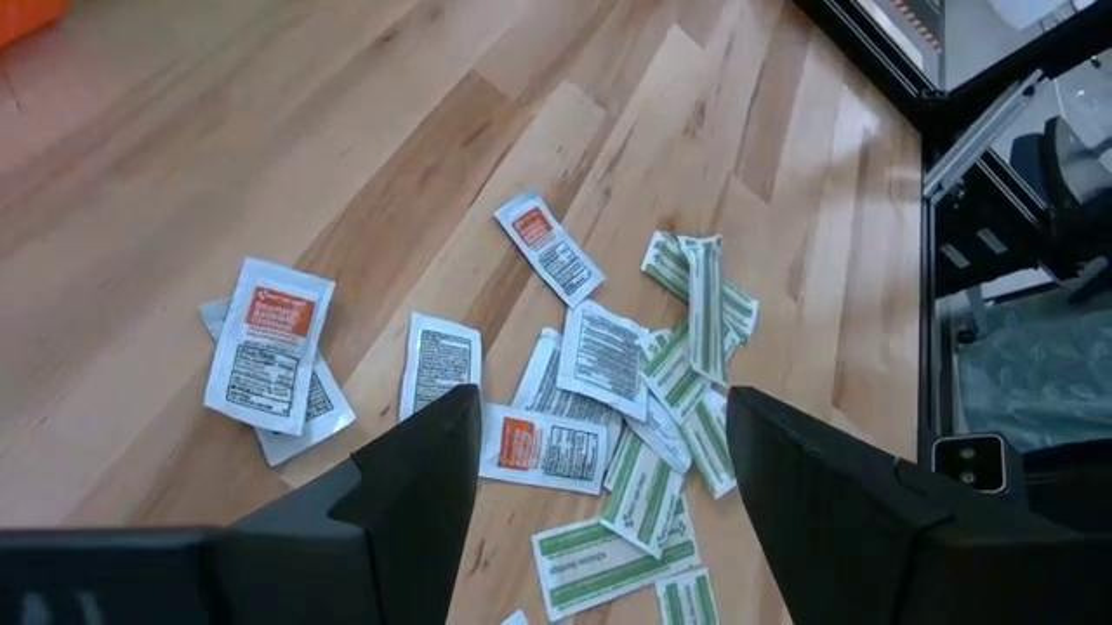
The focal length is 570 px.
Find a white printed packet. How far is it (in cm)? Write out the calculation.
Position in the image: (261, 374)
Edges: (250, 425), (289, 268)
Span in pixels = √((289 - 250)² + (425 - 268)²) = 162 px
Physical span ≈ 6.1 cm
Depth = focal length × physical span / span in pixels = 570 × 6.1 / 162 = 21.5 cm
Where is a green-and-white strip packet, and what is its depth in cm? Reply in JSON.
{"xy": [593, 566], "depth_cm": 24.5}
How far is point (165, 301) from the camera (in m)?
0.20
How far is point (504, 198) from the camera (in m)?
0.29
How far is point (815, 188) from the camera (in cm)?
46.7
